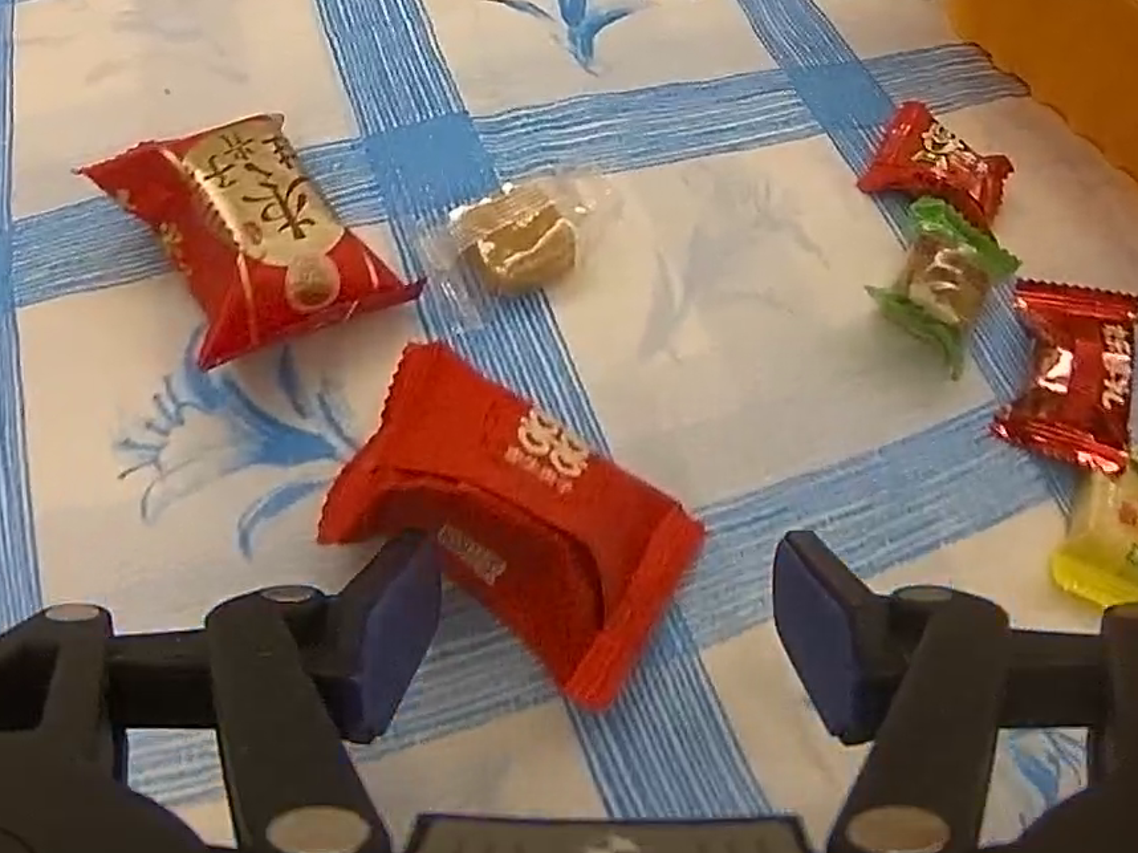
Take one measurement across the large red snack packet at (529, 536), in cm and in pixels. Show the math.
Actual span ≈ 6.1 cm
Opposite edges: (372, 437), (660, 620)
Apparent span = √((660 − 372)² + (620 − 437)²) = 341 px
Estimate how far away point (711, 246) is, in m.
0.231
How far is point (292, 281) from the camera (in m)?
0.184
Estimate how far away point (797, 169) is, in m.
0.250
